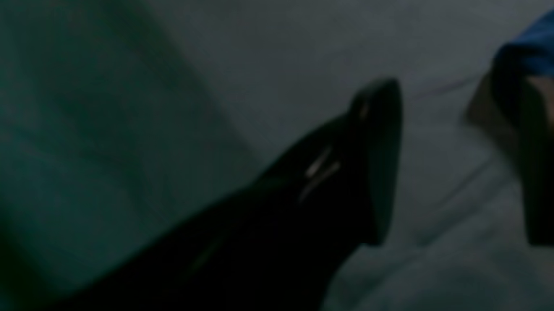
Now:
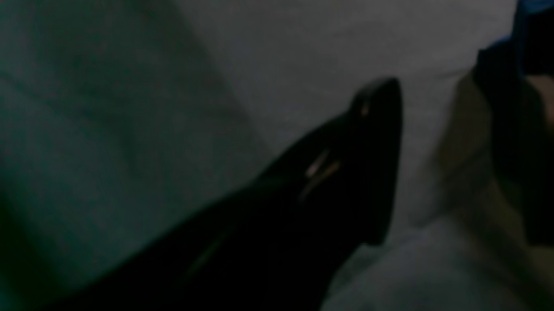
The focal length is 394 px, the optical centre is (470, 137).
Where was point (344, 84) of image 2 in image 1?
[344, 105]
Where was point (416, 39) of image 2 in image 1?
[415, 53]
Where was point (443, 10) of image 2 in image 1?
[442, 20]
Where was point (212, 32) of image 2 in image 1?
[209, 61]
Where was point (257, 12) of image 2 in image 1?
[252, 38]
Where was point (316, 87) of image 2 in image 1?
[315, 111]
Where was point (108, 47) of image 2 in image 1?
[107, 84]
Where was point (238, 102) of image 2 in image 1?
[238, 131]
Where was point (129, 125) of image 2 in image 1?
[132, 162]
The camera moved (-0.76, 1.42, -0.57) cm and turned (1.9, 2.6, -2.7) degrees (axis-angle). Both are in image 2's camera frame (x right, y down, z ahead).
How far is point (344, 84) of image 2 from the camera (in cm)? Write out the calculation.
Same point in image 1: (344, 105)
Lens distortion: small
With the camera's turn undone = (344, 105) rotated by (-1.9, -2.6, 2.7) degrees = (326, 111)
Disparity in y = 111 - 84 = 27 px
Pixels from centre = 111 - 137 = -26 px
Depth = (focal length * move down - pixels from centre * move ahead) / disparity = (394 * 1.42 - (-26) * (-0.57)) / 27 = (559.48 - 14.82) / 27 = 544.66 / 27 = 20.2 cm
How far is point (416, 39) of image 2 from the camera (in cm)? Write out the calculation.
Same point in image 1: (415, 53)
Lens distortion: small
With the camera's turn undone = (415, 53) rotated by (-1.9, -2.6, 2.7) degrees = (401, 63)
Disparity in y = 63 - 39 = 24 px
Pixels from centre = 63 - 137 = -74 px
Depth = (focal length * move down - pixels from centre * move ahead) / disparity = (394 * 1.42 - (-74) * (-0.57)) / 24 = (559.48 - 42.18) / 24 = 517.3 / 24 = 21.6 cm
